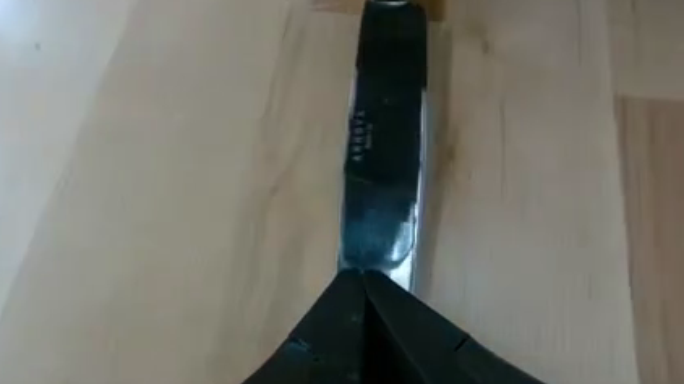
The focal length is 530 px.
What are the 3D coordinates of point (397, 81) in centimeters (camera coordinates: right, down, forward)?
(1.4, -2.7, 13.3)

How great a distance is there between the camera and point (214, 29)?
14.9 centimetres

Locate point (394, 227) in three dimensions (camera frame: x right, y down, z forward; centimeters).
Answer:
(1.1, 0.8, 11.5)

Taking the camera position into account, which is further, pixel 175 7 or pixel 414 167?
pixel 175 7

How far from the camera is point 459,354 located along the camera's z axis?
2.74 inches

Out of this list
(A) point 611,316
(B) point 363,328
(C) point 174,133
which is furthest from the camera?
(C) point 174,133

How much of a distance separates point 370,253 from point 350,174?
20 millimetres

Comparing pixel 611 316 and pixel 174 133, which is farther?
pixel 174 133

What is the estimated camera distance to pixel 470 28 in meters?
0.146

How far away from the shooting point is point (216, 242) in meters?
0.121

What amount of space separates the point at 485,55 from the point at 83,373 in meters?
0.124

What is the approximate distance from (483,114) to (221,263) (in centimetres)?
7.4

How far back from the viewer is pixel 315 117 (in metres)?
0.136

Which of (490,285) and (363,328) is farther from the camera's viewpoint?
(490,285)

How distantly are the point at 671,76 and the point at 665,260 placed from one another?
0.168 feet

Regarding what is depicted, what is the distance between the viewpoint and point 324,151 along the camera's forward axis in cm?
13.1

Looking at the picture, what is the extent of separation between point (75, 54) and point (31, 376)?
0.285 feet

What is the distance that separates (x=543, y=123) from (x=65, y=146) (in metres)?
0.121

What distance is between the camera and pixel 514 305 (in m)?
0.113

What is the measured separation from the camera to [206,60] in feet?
0.473

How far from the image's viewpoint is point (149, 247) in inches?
4.76

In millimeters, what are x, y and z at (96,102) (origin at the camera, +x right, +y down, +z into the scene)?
(-66, -24, 138)

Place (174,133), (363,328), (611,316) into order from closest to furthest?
(363,328)
(611,316)
(174,133)
